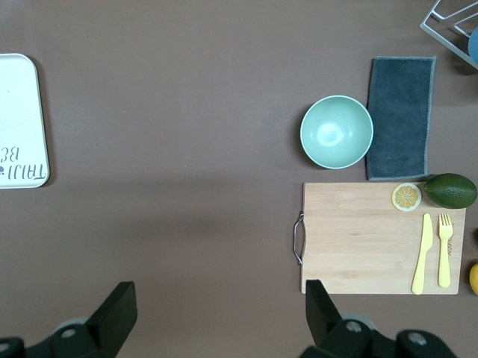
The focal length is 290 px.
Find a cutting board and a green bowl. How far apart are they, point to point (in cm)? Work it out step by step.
Cutting board: pixel (362, 242), depth ≈ 59.2 cm
Green bowl: pixel (337, 126), depth ≈ 56.3 cm
Offset in the image plane ≈ 24.2 cm
Depth offset = 59.2 − 56.3 = 2.9 cm
Total distance = √(offset in the image plane² + depth offset²) = √(24.2² + 2.9²) = 24.4 cm
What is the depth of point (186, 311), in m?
0.630
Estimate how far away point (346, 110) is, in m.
0.543
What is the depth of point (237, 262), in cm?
61.3
